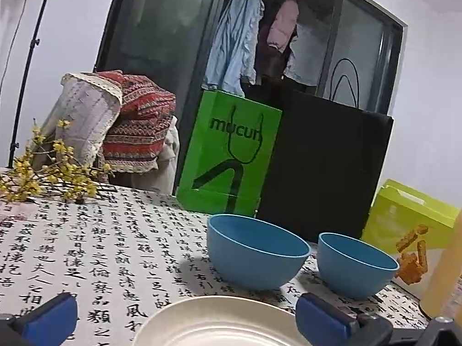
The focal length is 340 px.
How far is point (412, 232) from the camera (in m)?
0.603
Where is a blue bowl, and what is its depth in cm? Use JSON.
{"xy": [253, 253], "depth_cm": 40.6}
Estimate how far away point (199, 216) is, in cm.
75.7
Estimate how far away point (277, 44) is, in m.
2.665
